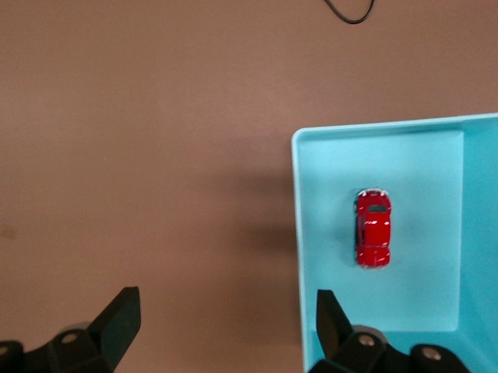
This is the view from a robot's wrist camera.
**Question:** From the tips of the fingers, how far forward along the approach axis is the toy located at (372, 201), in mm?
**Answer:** 240

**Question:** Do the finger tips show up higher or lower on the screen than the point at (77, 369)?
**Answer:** higher

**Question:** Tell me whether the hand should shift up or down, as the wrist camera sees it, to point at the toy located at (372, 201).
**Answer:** up

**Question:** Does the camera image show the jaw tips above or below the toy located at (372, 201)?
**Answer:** below

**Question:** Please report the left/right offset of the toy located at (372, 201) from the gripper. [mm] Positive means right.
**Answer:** 175

